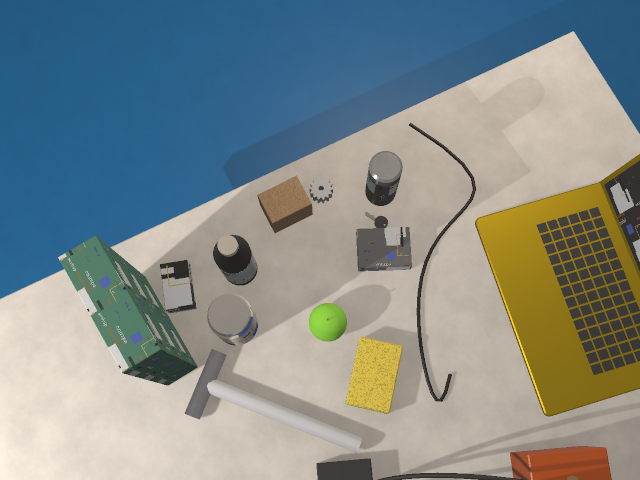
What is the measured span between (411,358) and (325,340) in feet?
0.485

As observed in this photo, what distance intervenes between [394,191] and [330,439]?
0.413m

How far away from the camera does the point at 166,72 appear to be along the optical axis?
7.634 feet

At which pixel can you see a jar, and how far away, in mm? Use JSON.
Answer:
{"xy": [232, 319], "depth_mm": 1138}

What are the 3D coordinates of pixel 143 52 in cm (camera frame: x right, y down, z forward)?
(-55.1, -58.5, 234.4)

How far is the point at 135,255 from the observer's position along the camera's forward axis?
1.284 meters

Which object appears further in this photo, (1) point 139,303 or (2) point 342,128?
(2) point 342,128

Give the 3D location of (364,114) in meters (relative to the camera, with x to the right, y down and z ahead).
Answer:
(0.135, -0.382, 2.285)

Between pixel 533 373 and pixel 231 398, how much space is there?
48.8cm

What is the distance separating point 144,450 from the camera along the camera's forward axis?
1.205m

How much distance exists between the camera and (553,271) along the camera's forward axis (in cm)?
125.7

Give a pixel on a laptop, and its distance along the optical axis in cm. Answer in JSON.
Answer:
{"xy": [573, 288], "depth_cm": 124.8}

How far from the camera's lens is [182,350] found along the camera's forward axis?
1.167 metres

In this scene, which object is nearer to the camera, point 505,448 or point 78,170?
point 505,448

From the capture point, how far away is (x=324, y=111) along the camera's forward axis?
2289 mm

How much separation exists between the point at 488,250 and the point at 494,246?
0.013 m

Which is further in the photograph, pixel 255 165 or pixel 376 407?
pixel 255 165

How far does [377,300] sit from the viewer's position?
49.61 inches

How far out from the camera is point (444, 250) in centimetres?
128.0
